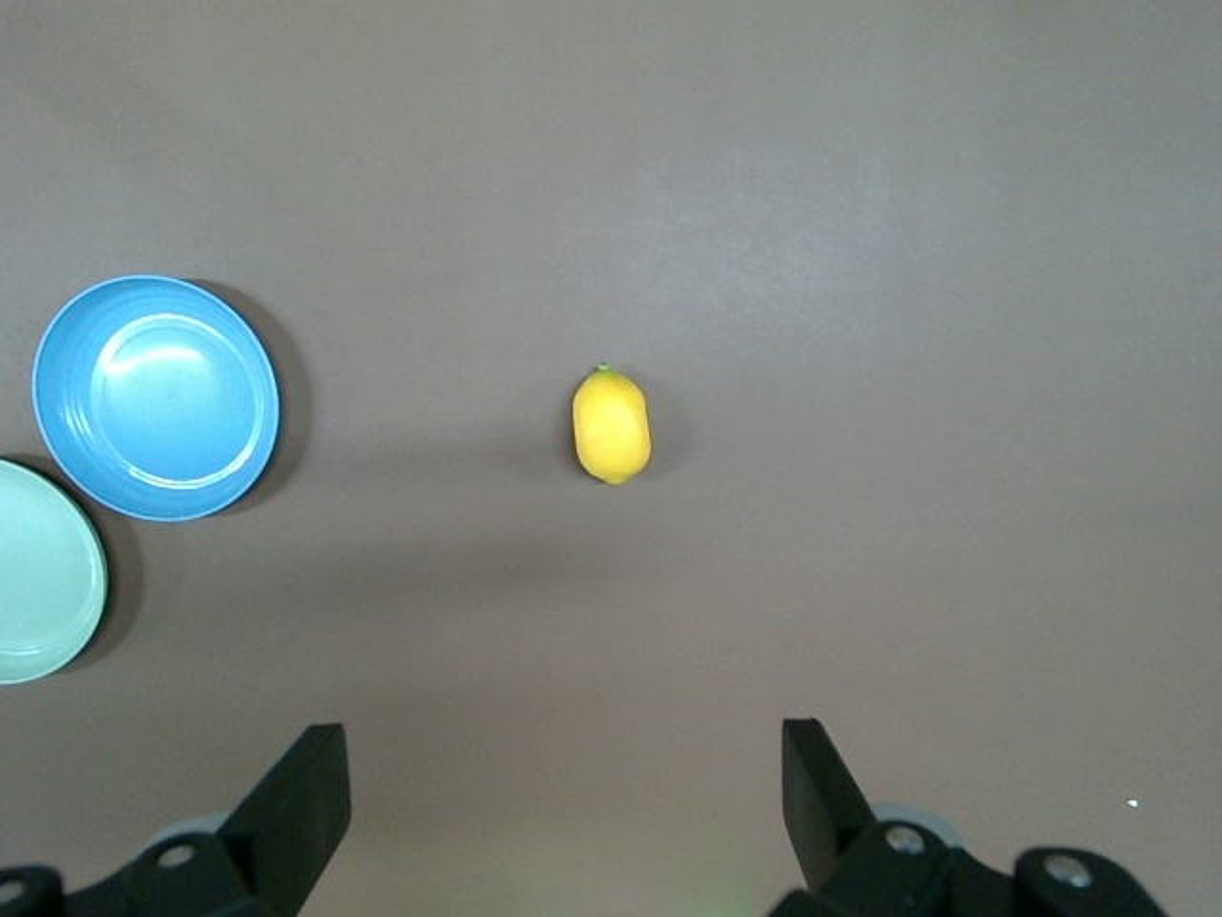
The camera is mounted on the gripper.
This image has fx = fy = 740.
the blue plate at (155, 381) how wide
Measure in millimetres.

About 195 mm.

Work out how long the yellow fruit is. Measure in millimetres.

About 92 mm.

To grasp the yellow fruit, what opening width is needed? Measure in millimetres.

About 54 mm.

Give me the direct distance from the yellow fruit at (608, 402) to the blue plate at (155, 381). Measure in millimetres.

About 376 mm.

